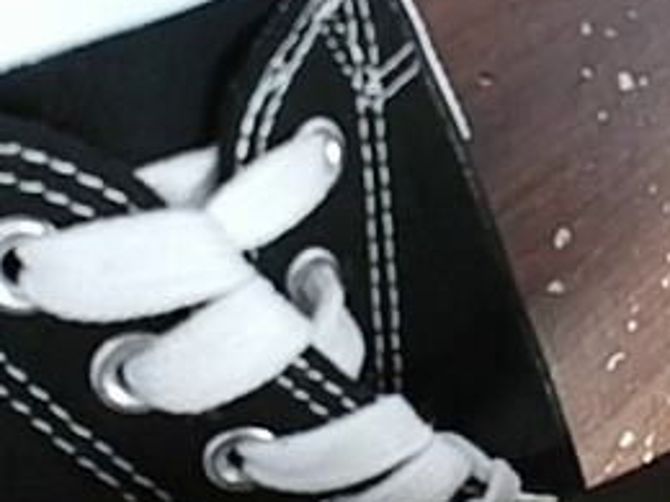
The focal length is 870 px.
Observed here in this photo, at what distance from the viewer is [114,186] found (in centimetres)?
8.2

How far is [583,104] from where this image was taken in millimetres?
172

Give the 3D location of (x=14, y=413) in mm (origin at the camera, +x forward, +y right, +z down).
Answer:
(85, -33, 17)

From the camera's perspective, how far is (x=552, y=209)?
0.17 m

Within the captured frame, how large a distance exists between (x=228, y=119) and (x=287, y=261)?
20mm

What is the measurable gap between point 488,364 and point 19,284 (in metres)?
0.07

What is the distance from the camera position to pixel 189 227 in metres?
0.09

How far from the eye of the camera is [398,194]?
4.54 inches

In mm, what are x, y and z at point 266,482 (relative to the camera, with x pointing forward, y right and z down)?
(96, -8, 26)

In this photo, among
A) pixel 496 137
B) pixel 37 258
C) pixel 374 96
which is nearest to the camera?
pixel 37 258

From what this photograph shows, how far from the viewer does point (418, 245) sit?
0.387ft

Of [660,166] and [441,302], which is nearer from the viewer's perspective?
[441,302]

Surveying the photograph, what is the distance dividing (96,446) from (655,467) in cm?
6.3

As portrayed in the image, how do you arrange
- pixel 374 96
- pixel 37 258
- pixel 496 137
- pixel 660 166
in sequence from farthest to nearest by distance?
pixel 660 166
pixel 496 137
pixel 374 96
pixel 37 258

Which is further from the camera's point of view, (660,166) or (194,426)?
(660,166)

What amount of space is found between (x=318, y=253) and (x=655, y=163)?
108 mm

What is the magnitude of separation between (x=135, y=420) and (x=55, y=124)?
3.2 centimetres

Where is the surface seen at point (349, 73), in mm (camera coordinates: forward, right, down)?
(107, 2, -22)

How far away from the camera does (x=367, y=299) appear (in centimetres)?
11.5

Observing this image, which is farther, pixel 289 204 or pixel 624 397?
pixel 624 397

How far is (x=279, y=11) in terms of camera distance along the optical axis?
97 mm

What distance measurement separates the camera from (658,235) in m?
0.18
